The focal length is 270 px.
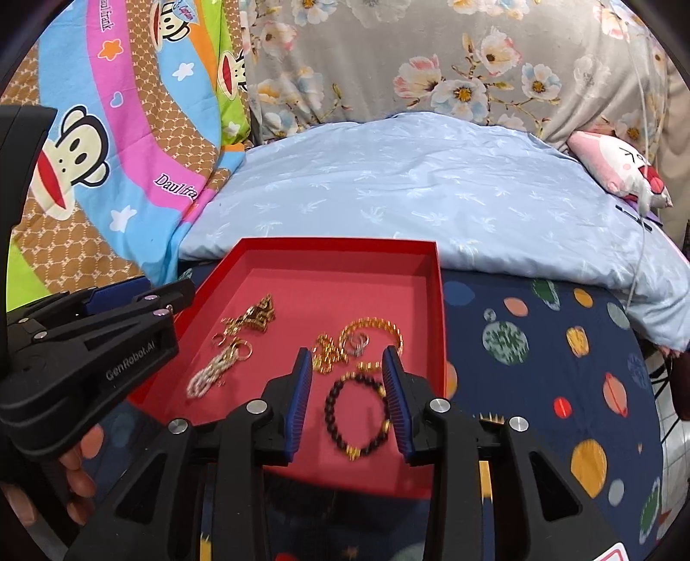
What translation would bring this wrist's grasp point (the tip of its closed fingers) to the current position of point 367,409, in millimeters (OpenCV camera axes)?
(15, 57, 67)

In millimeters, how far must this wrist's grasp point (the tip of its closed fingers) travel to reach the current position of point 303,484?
109

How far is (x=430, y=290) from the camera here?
27.7 centimetres

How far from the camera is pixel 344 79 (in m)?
0.770

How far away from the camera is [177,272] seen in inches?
14.92

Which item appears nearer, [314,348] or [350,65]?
[314,348]

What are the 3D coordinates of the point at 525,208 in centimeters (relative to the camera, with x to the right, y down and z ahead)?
(30.8, -14.1, 37.0)

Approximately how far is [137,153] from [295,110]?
0.724 meters

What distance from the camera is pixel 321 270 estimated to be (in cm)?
33.1

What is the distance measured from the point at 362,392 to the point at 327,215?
258 millimetres

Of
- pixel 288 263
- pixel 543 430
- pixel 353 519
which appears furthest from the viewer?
pixel 288 263

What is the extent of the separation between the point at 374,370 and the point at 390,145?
2.247 ft

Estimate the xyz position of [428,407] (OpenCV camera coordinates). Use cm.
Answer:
(2.5, 3.6, 7.5)

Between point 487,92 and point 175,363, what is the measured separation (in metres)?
1.141

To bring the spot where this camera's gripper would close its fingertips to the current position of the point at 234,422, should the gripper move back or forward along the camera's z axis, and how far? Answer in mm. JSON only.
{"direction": "back", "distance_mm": 62}

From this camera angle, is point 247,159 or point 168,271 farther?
point 247,159

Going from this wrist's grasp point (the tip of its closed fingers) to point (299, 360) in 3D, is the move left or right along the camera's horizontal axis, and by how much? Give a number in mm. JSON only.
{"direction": "left", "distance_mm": 21}

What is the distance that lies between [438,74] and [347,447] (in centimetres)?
106.7

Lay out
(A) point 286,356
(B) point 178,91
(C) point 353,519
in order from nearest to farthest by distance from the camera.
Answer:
(C) point 353,519, (A) point 286,356, (B) point 178,91

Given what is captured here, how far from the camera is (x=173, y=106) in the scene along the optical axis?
1.478 ft

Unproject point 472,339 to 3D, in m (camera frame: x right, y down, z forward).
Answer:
(0.121, 0.048, 0.235)

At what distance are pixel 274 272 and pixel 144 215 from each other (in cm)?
30.0

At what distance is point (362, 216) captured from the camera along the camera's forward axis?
0.364 meters

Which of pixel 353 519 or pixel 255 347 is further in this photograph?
pixel 255 347

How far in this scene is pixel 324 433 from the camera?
0.605ft

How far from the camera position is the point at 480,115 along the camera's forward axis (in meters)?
0.762

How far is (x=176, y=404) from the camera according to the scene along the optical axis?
8.02 inches
